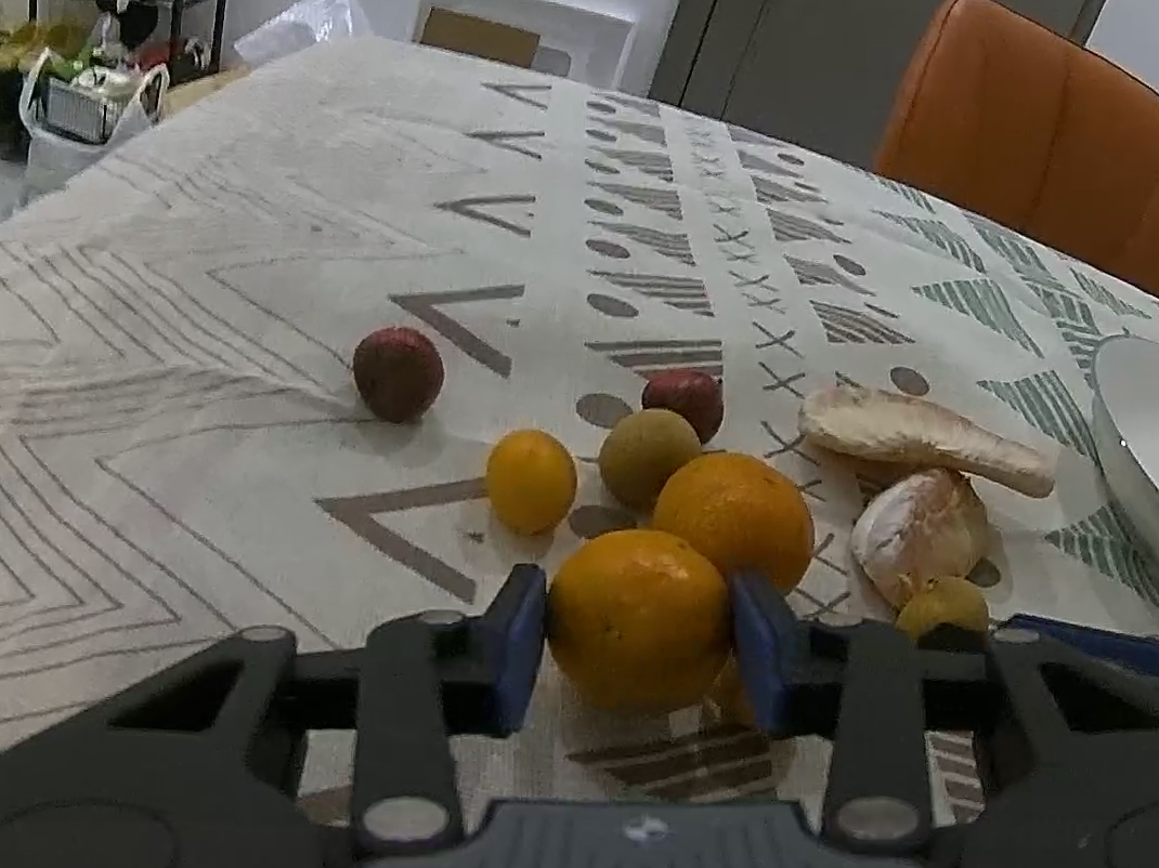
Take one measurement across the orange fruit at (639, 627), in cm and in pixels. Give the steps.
Physical size ≈ 3.3 cm
Opposite edges: (639, 529), (639, 712)
Size in pixels = 712 - 529 = 183 px
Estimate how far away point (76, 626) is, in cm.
13.6
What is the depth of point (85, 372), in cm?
19.0
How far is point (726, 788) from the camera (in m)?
0.161
